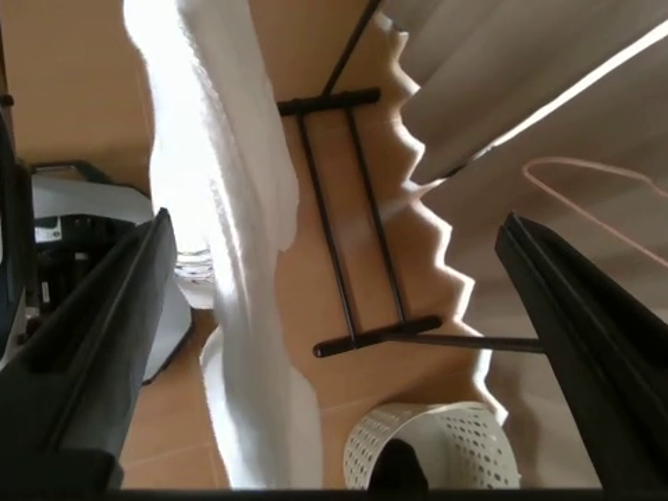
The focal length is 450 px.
> What distance is the point at (425, 266) from the camera at, in inches?
57.0 inches
> In this picture, how far from the camera is the point at (142, 99), in inches?
50.9 inches
> For this image, is the point at (625, 89) less than 70 inches away from the camera? (Y/N)
Y
> which is nearer, the point at (412, 443) or the point at (486, 128)
the point at (486, 128)
> Depth to the point at (84, 163), please. Measure in inches.
40.6 inches
> Can you tell how far the point at (42, 195) is from the camera, in inches?
37.8 inches
> Please determine how far apart the point at (425, 266) and the point at (412, 443) are. Measure in inches.
20.9 inches
